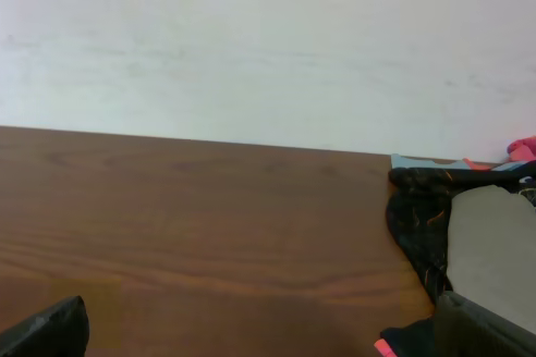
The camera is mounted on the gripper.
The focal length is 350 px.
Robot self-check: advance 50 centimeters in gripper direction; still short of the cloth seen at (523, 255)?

no

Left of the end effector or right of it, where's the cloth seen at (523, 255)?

right

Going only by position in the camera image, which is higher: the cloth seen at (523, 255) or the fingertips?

the cloth seen at (523, 255)

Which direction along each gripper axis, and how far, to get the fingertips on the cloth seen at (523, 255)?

26.6 centimeters to the right, 13.0 centimeters down and 22.5 centimeters forward

